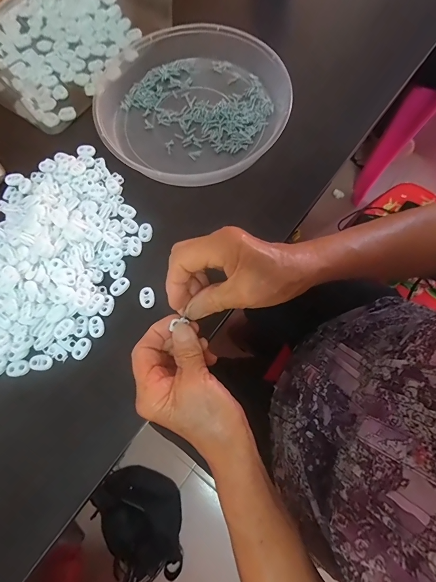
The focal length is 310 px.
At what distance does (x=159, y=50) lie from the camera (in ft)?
1.50

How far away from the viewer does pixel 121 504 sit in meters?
0.90

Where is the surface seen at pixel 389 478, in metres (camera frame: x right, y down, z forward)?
(0.125, 0.136, 0.228)

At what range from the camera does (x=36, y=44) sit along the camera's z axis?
0.46 metres

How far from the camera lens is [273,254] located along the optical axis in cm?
24.2

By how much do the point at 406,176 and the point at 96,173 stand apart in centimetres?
145.2

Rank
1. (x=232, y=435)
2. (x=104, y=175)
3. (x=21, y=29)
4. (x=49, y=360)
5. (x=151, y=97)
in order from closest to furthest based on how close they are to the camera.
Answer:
(x=232, y=435)
(x=49, y=360)
(x=104, y=175)
(x=151, y=97)
(x=21, y=29)

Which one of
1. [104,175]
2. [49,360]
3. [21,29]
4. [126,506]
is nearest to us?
[49,360]

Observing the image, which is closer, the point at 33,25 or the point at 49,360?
the point at 49,360

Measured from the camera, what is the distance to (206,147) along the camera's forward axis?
1.300 ft

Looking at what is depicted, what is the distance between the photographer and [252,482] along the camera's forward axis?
0.24 meters

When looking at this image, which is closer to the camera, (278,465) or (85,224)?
(85,224)

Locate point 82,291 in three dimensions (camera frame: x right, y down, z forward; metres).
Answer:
(-0.139, 0.001, 0.321)

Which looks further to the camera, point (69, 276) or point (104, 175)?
point (104, 175)

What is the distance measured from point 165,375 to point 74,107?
394 millimetres

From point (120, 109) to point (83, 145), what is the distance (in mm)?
74

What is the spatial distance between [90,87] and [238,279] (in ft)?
1.25

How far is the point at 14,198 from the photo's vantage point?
0.38 metres

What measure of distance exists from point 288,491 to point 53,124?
1.793ft

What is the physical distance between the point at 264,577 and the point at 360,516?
92 millimetres

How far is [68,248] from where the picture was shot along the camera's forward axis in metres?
0.35

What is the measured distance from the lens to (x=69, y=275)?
327mm

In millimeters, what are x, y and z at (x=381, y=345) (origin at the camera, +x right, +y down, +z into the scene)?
(172, 57, 330)
